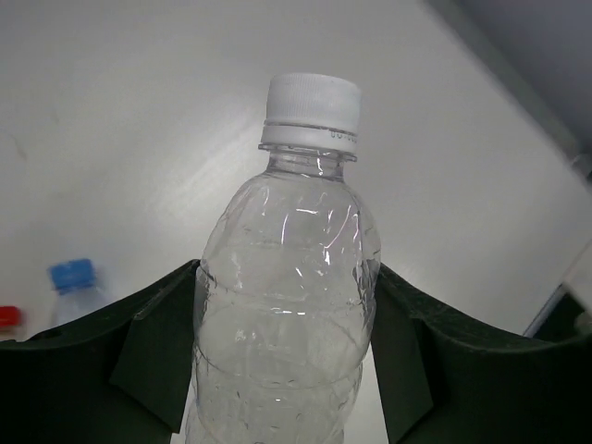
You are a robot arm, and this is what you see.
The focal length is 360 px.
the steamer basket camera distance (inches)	not in the image
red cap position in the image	<7, 318>
